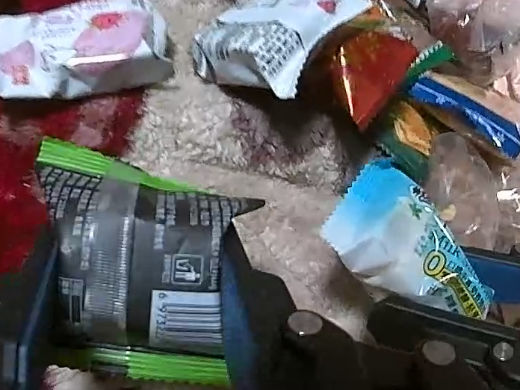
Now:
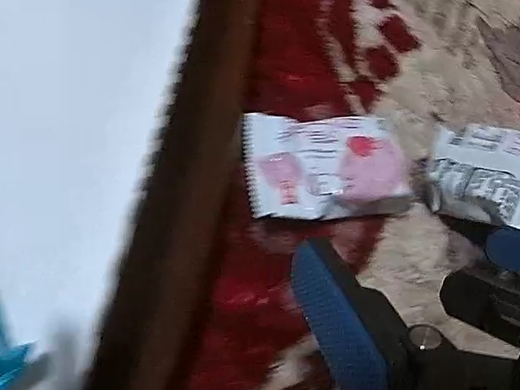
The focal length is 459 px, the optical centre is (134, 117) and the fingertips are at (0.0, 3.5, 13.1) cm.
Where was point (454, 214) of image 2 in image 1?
[226, 79]
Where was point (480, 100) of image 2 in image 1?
out of view
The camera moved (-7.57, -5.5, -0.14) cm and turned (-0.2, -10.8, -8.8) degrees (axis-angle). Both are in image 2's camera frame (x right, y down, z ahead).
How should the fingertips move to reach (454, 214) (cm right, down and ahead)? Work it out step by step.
Same point in image 1: (226, 79)
Lens distortion: too large to triangulate
Depth by eye ≈ 18.0 cm
Right of the camera ≈ 15.5 cm
Down from the camera ≈ 4.7 cm
Offset = (right, down, depth) - fingertips = (15.5, 4.7, 18.0) - (0.0, 3.5, 13.1) = (15.5, 1.2, 4.9) cm
If I closed now, would that point be between the fingertips? no
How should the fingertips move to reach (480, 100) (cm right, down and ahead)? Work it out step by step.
Same point in image 1: out of view, so can't triangulate
Depth by eye ≈ 24.1 cm
Right of the camera ≈ 22.9 cm
Down from the camera ≈ -1.1 cm
Offset = (right, down, depth) - fingertips = (22.9, -1.1, 24.1) - (0.0, 3.5, 13.1) = (22.9, -4.6, 11.0) cm
If I closed now, would that point be between the fingertips? no
